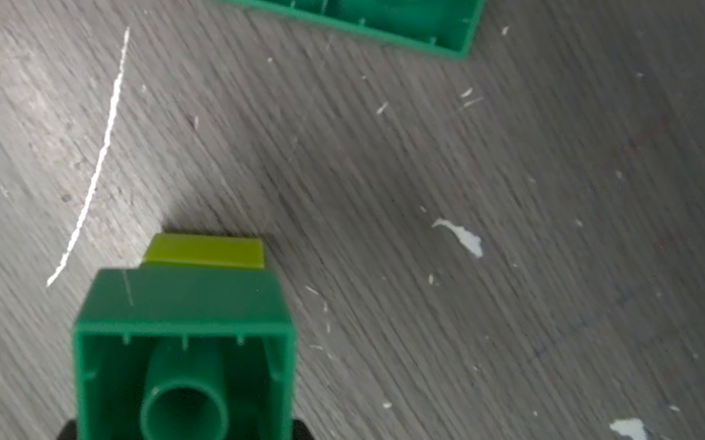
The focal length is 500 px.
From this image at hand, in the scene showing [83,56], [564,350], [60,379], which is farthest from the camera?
[564,350]

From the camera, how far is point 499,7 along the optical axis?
0.467 feet

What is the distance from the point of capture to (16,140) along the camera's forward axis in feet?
0.415

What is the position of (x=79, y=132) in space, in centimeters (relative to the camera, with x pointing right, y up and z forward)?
(-7.8, 2.3, 13.0)

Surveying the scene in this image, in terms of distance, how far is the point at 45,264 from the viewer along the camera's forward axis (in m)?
0.139

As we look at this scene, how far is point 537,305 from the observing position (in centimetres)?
16.9

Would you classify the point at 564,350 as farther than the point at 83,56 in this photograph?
Yes

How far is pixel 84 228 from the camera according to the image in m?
0.138

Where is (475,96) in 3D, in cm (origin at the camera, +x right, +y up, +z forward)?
(3.0, 3.2, 14.8)

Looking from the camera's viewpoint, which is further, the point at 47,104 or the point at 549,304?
the point at 549,304

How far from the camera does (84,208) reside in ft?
0.447

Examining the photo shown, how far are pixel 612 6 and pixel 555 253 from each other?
6.2cm

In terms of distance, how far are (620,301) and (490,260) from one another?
0.120 ft

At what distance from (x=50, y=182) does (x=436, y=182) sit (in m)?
0.112

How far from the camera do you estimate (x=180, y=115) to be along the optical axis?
0.134 m

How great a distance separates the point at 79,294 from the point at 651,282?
16.4 cm

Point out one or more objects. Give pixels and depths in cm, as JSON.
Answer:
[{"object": "part-built carrot", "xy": [188, 319], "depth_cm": 7.0}]

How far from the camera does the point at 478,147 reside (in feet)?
0.500
